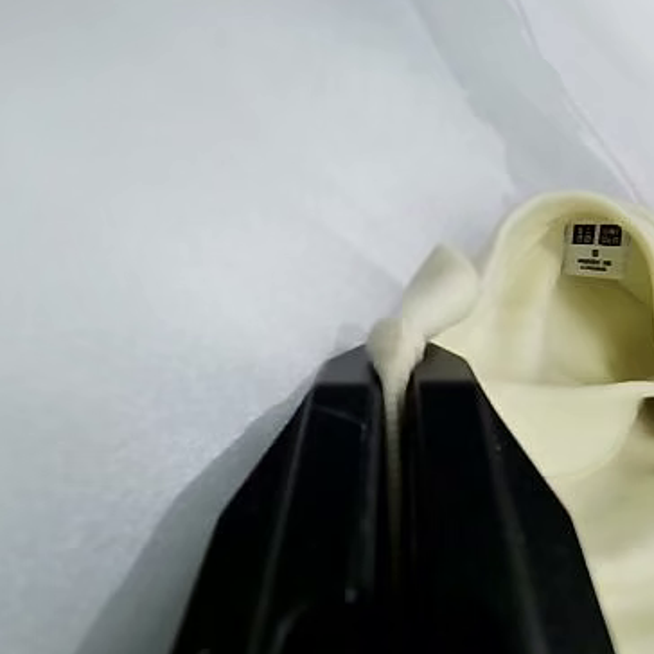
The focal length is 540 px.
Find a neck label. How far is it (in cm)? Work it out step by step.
Position in the image: (597, 248)
Edges: (567, 248), (626, 253)
Size in the image = √((626 - 567)² + (253 - 248)²) = 59 px
Actual size ≈ 1.4 cm
Distance from the camera = focal length · actual size / size in the image = 540 · 1.4 / 59 = 12.8 cm
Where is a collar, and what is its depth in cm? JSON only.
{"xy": [539, 279], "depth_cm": 12.6}
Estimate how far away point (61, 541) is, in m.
0.071
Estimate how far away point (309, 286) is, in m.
0.113
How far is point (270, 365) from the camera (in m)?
0.099
